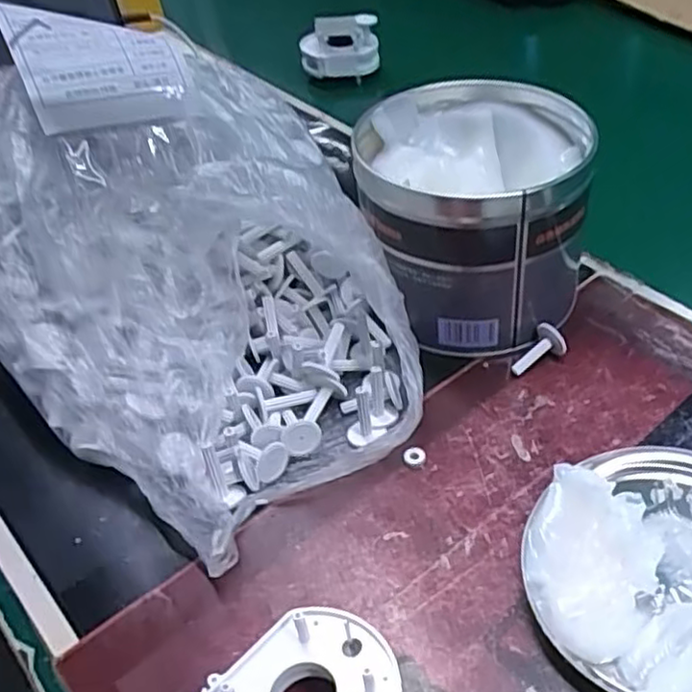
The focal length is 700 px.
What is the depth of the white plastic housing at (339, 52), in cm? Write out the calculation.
Opposite edges: (298, 47), (379, 47)
True span ≈ 7.5 cm
Span in pixels = 379 − 298 = 81 px
Depth = focal length × true span / span in pixels = 700 × 7.5 / 81 = 64.8 cm
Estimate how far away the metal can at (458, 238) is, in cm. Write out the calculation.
Opposite edges: (474, 78), (474, 357)
True span ≈ 16.2 cm
Span in pixels = 357 − 78 = 279 px
Depth = focal length × true span / span in pixels = 700 × 16.2 / 279 = 40.6 cm
